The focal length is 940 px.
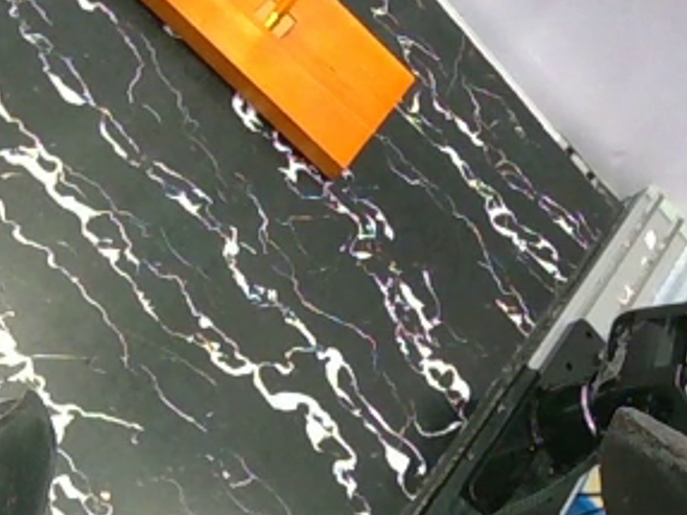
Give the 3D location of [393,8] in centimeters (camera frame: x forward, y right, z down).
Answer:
(77.4, 4.1, -20.2)

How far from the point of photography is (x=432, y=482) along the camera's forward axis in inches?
24.08

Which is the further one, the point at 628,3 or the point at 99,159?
the point at 628,3

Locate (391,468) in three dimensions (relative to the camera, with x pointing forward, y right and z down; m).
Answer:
(0.601, 0.031, 0.136)

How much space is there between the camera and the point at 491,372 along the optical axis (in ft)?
2.230

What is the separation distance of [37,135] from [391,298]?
25.7cm

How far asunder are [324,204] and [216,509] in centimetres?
22.8

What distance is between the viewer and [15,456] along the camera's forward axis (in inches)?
5.17

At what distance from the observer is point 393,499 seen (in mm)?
593

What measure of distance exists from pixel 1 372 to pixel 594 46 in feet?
1.845

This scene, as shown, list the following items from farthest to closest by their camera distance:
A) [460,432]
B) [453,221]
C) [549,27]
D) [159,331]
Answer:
[549,27], [453,221], [460,432], [159,331]

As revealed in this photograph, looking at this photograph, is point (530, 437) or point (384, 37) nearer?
point (530, 437)

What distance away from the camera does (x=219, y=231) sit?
0.600m

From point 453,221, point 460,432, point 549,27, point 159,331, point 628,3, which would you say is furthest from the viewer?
point 549,27

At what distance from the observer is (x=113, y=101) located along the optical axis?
1.950 feet

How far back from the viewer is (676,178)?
85.1cm

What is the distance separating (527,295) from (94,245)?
342 mm

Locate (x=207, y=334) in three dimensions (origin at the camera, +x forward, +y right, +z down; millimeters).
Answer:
(567, -83, 47)

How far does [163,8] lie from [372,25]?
0.189 meters

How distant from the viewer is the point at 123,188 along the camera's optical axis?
0.574 meters

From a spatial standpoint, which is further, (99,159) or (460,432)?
(460,432)

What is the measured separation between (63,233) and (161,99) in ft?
0.404

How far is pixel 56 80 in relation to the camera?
57.9cm
